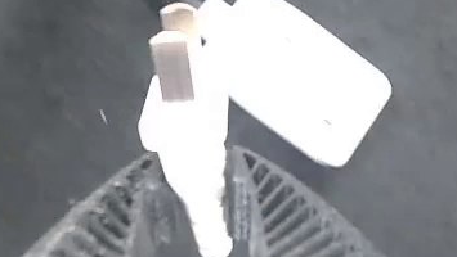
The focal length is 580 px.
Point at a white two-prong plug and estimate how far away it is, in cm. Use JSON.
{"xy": [182, 132], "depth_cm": 11.3}
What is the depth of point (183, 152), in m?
0.116
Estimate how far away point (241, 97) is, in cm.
16.5
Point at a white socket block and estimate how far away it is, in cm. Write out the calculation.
Location: (301, 80)
Opposite edges: (226, 25), (367, 131)
Size in the image = sqrt((367 - 226)^2 + (131 - 25)^2) = 176 px
Actual size ≈ 5.0 cm
Depth = focal length * actual size / size in the image = 580 * 5.0 / 176 = 16.5 cm
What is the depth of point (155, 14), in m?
0.178
